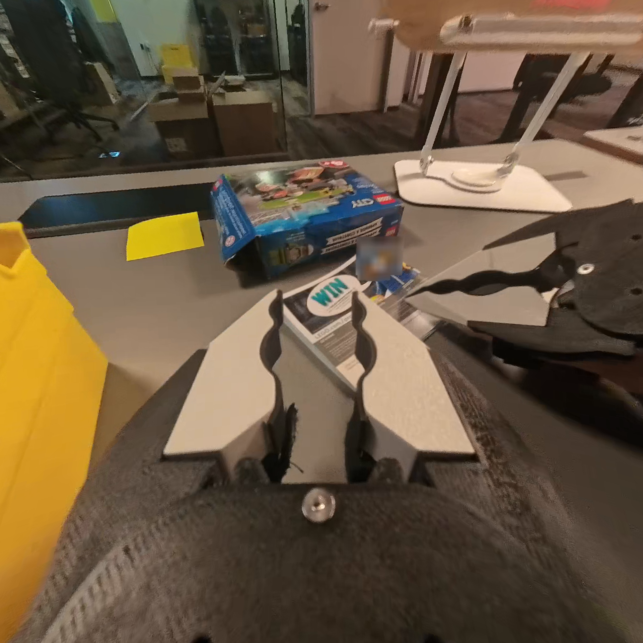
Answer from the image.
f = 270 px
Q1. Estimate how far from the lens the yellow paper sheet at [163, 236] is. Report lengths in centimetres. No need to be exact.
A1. About 31 centimetres.

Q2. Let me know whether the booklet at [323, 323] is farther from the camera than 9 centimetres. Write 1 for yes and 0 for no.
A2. 1

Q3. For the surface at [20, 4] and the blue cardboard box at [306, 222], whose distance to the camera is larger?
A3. The surface at [20, 4].

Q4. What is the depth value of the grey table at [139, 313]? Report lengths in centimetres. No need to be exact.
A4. About 23 centimetres.

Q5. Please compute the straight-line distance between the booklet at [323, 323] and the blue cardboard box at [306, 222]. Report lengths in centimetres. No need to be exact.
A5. About 10 centimetres.

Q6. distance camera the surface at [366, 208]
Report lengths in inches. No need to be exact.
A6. About 11 inches.

